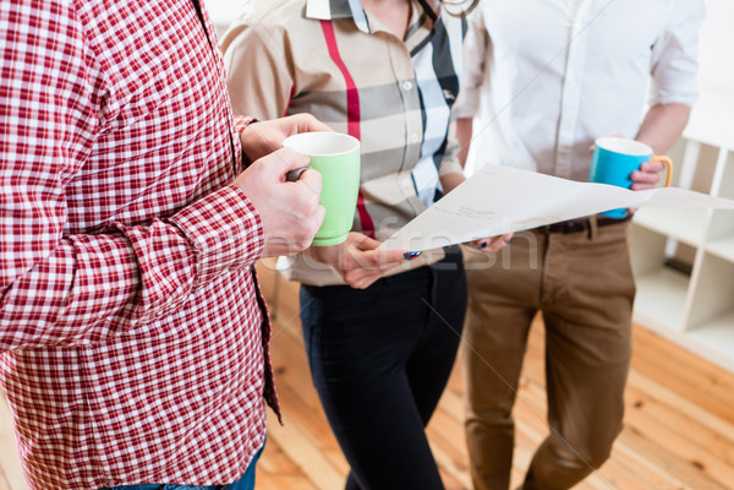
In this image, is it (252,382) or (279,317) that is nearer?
(252,382)

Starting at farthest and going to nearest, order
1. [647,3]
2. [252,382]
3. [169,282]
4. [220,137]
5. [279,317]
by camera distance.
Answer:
1. [279,317]
2. [647,3]
3. [252,382]
4. [220,137]
5. [169,282]

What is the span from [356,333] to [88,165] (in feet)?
1.79

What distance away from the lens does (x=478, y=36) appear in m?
1.24

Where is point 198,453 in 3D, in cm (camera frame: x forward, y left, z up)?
(67, 18, -22)

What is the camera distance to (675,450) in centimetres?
171

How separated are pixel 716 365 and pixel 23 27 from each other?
2.18 meters

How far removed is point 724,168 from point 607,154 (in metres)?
1.05

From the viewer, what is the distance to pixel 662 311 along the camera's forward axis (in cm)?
219

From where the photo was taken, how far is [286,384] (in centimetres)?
200

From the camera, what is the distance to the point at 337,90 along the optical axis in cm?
89

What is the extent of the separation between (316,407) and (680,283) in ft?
4.72

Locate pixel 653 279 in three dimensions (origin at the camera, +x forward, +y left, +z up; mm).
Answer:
(2363, -1077, -131)

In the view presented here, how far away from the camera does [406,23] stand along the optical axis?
98 centimetres

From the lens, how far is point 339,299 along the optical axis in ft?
3.18

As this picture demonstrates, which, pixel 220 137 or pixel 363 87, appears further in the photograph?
pixel 363 87

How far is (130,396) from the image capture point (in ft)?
2.00

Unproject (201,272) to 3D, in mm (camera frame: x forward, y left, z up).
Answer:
(555, 146, -24)

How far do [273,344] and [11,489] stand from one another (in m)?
0.88

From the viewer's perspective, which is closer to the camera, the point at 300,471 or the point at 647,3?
the point at 647,3

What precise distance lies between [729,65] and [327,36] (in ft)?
5.71

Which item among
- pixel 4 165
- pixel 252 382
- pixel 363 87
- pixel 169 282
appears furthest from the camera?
pixel 363 87

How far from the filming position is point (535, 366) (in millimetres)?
2059
